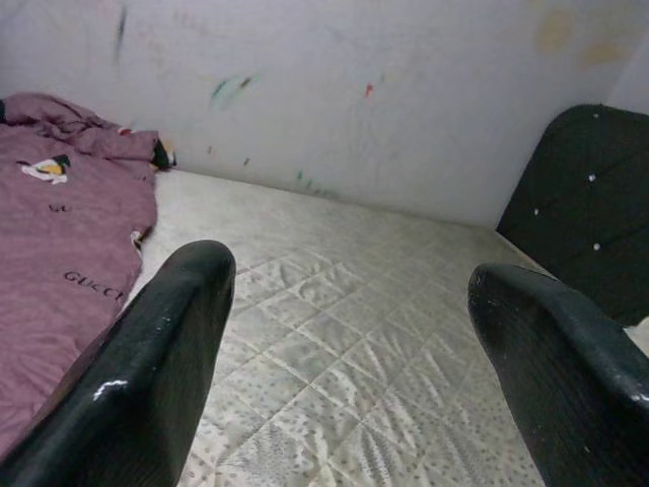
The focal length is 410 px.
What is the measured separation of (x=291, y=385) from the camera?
0.630 meters

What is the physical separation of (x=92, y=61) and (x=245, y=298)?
837 millimetres

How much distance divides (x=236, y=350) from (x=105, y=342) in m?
0.632

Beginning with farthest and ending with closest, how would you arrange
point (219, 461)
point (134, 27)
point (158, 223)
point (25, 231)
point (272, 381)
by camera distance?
point (134, 27) → point (158, 223) → point (25, 231) → point (272, 381) → point (219, 461)

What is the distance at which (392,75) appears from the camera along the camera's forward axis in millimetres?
1317

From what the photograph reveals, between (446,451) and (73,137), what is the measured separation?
113.3 cm

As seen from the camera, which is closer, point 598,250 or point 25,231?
point 25,231

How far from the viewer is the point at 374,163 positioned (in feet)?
4.724

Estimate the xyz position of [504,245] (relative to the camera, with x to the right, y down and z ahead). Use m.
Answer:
(0.669, 0.014, 1.535)

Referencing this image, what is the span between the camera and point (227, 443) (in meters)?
0.514

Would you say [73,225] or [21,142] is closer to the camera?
[73,225]

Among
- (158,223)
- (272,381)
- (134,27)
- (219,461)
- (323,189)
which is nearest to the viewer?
(219,461)

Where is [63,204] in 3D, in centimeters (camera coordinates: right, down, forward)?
(-54.1, -7.6, 84.2)

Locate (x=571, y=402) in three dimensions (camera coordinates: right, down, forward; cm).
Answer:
(3.9, 2.6, 6.5)

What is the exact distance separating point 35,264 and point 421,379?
26.85 inches

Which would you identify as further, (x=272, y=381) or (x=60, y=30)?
(x=60, y=30)

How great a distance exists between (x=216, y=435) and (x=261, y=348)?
0.594 ft

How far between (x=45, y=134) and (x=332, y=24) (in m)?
0.843

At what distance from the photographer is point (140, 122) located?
1213 millimetres

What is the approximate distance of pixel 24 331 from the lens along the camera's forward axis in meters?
0.546

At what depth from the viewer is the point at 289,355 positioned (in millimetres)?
688

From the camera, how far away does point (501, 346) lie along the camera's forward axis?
3.46 inches

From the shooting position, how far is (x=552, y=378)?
69mm
